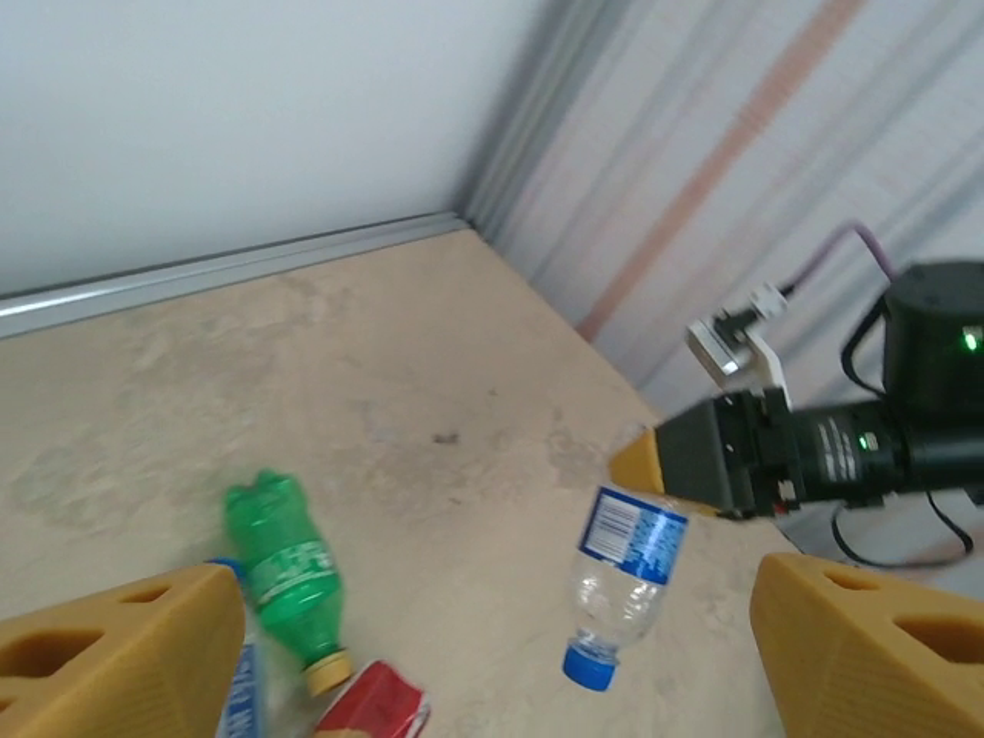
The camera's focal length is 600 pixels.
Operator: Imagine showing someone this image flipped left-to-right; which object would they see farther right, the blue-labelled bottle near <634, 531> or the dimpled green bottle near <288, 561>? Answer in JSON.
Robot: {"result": "the dimpled green bottle"}
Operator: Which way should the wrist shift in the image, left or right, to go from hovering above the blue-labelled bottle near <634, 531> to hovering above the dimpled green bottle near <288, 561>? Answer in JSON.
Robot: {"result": "left"}
